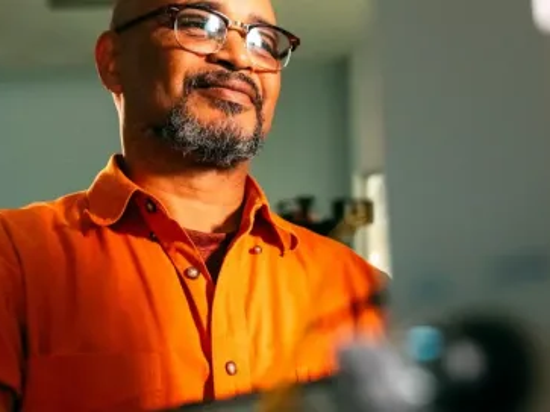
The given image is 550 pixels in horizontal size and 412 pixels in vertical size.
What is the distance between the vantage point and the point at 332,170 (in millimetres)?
1075

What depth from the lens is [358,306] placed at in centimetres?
40

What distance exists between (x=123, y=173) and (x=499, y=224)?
0.44 metres

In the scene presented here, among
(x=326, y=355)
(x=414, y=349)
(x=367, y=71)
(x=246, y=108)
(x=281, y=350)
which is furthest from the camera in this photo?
(x=367, y=71)

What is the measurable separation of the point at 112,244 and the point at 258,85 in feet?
0.58

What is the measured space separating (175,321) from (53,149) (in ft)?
2.18

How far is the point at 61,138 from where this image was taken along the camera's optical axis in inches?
45.0

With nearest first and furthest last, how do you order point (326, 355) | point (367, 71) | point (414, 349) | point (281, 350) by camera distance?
point (414, 349)
point (326, 355)
point (281, 350)
point (367, 71)

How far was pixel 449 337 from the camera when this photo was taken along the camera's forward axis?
0.24m

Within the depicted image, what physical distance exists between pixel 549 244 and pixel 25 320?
1.28 feet

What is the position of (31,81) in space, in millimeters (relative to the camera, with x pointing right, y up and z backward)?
(-382, 196, -1238)

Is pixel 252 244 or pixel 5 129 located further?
pixel 5 129

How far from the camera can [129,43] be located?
0.69 metres

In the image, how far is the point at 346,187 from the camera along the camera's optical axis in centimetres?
105

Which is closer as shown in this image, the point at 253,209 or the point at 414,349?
the point at 414,349

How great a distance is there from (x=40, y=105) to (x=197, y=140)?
0.65 m

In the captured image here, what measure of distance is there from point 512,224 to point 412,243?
4 centimetres

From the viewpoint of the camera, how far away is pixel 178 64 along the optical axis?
25.2 inches

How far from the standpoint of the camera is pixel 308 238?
2.27ft

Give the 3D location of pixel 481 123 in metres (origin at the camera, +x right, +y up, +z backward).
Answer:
(0.07, 0.03, -0.27)

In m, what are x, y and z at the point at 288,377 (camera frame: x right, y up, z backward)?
(0.01, -0.07, -0.33)

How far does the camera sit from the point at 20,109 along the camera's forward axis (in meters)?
1.21

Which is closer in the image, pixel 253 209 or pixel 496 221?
pixel 496 221
